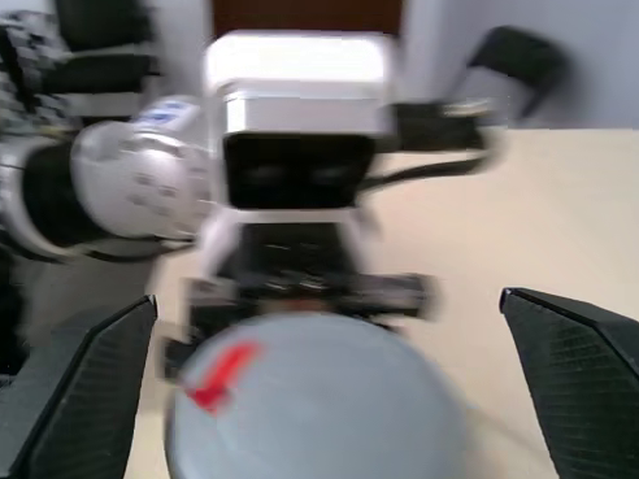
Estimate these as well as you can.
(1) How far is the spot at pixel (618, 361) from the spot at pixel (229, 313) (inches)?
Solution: roughly 4 in
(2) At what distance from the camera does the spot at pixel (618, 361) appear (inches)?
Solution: Depth: 3 in.
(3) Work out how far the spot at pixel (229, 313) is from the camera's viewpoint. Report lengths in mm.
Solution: About 146 mm from the camera.
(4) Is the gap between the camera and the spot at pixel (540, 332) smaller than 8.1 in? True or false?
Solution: True
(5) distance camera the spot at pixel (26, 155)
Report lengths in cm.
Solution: Approximately 25 cm.
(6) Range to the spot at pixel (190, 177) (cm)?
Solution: 23 cm.
